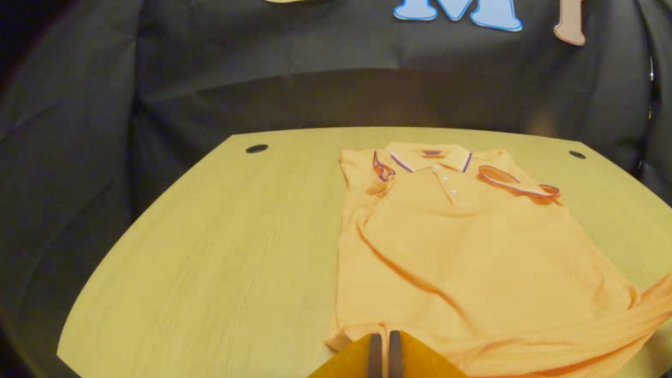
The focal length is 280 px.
> What's the spatial distance between the spot at pixel (183, 243) and the spot at pixel (336, 224) (cm)? Tell me briefly.
About 22.6 cm, straight-line.
> Estimate depth: the spot at pixel (491, 214). Give it in cm. Answer in a sentence.
I'd estimate 33.2 cm.
> Any idea how far the spot at pixel (456, 111) is from the spot at pixel (491, 214) (cm)? Tell me briefly.
Just about 47.1 cm.
> Distance of the spot at pixel (589, 252) from the lens (cm)? Tell me briefly.
Around 22.6 cm.
> The spot at pixel (473, 100) and the spot at pixel (183, 243): which is further from the camera? Answer in a sentence.
The spot at pixel (473, 100) sits farther back.
> How far off is the spot at pixel (582, 306) from whoever took this picture (cm)? Answer in a sentence.
The depth is 16.7 cm.
